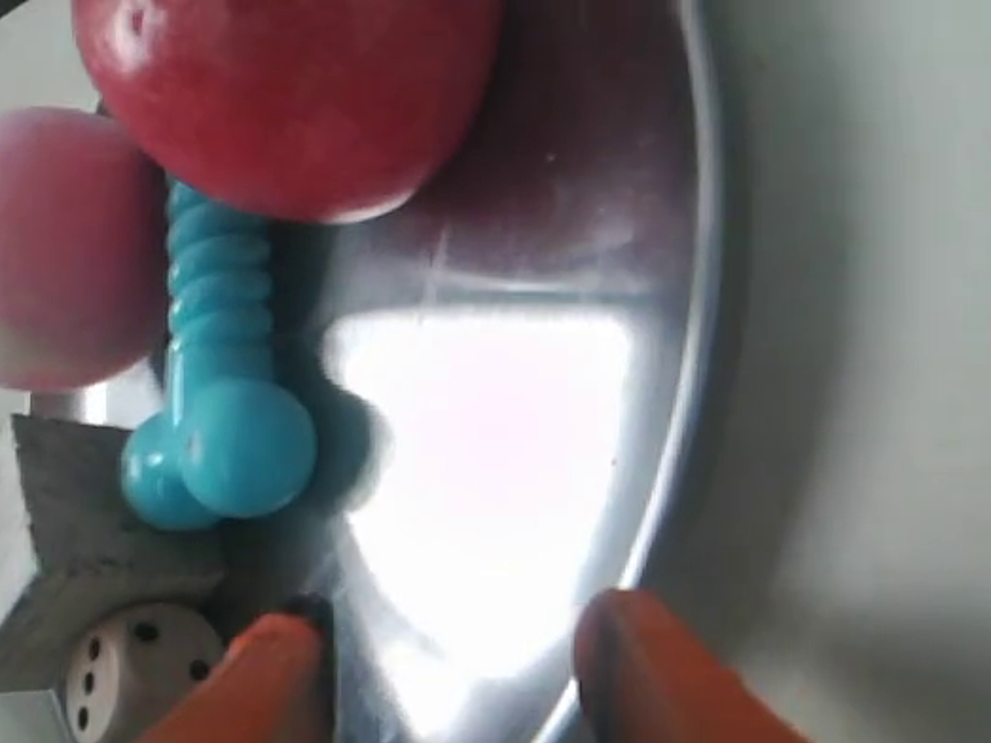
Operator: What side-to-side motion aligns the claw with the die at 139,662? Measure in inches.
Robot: Left: 3.1 in
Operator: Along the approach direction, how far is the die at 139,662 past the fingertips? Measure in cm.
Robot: 9.0 cm
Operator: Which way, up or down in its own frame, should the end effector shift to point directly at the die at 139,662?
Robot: Down
